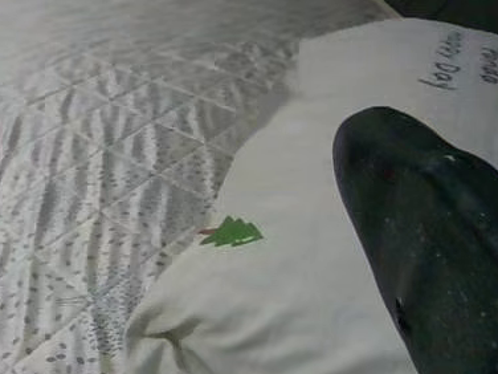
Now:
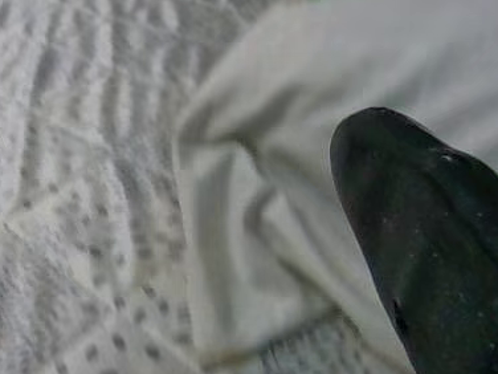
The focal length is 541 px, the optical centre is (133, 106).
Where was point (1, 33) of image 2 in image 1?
[13, 160]
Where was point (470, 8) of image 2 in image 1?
[305, 289]
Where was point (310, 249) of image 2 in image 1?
out of view
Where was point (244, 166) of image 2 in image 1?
[169, 360]
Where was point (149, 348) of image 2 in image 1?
out of view
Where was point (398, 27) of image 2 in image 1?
[262, 293]
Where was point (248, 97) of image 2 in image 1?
[171, 318]
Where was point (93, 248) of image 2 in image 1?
out of view
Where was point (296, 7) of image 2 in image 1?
[207, 252]
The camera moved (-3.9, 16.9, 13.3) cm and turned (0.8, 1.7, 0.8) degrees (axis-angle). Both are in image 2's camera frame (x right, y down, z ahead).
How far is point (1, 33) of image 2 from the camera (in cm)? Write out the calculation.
Match in image 1: (13, 160)
Lens distortion: small
Corrected for the turn = (13, 160) rotated by (-0.8, -1.7, -0.8) degrees = (-3, 170)
Parallax in y = 170 - 33 = 137 px
Pixels from centre = 170 - 106 = 64 px
Depth = (focal length · move down - pixels from centre · move ahead) / parallax = (541 · 16.9 - 64 · 13.3) / 137 = (9142.9 - 851.2) / 137 = 8291.7 / 137 = 60.5 cm
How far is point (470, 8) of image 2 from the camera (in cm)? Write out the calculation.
Match in image 1: (305, 289)
Lens distortion: small
Corrected for the turn = (305, 289) rotated by (-0.8, -1.7, -0.8) degrees = (291, 293)
Parallax in y = 293 - 8 = 285 px
Pixels from centre = 293 - 106 = 187 px
Depth = (focal length · move down - pixels from centre · move ahead) / parallax = (541 · 16.9 - 187 · 13.3) / 285 = (9142.9 - 2487.1) / 285 = 6655.8 / 285 = 23.4 cm
